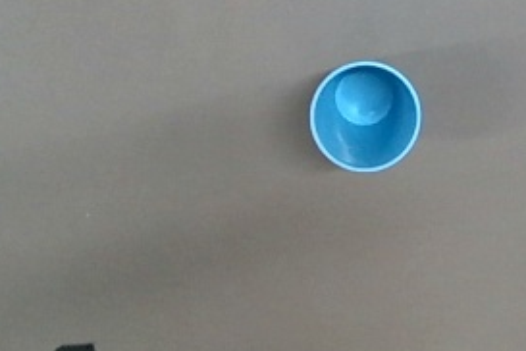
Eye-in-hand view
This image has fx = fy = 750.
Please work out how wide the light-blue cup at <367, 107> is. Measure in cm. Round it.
9 centimeters
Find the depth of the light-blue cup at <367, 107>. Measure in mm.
626 millimeters
